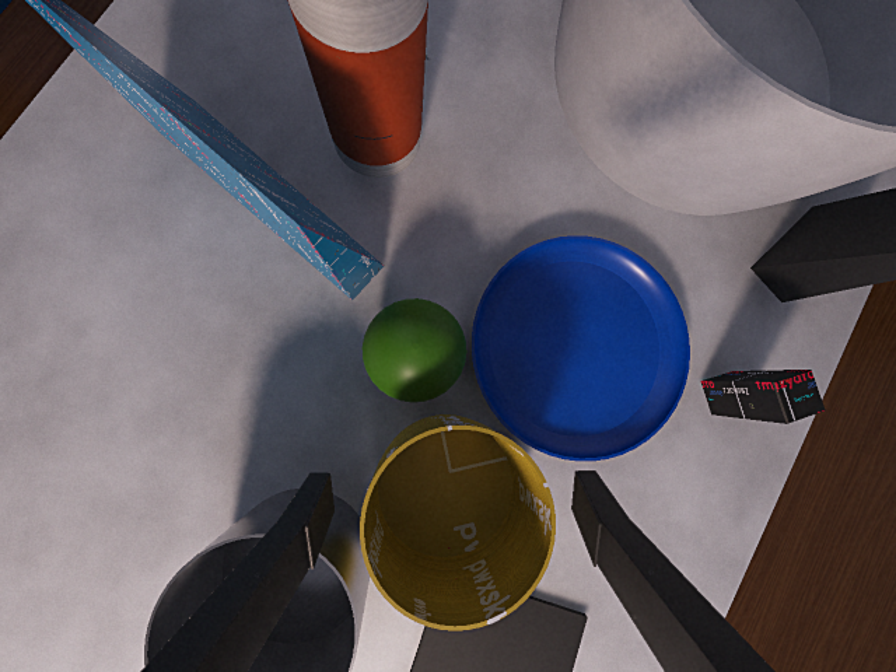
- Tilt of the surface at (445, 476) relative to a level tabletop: 0°
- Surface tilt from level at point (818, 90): 0°
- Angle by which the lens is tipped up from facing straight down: 8°
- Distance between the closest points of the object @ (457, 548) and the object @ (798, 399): 13.5 centimeters
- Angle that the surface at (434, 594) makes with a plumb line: 1°
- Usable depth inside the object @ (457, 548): 6.6 centimeters
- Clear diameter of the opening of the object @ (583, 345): 13.4 centimeters
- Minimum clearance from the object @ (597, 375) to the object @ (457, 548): 0.7 centimeters
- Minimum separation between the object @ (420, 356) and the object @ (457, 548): 1.0 centimeters
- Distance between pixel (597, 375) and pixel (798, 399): 10.1 centimeters
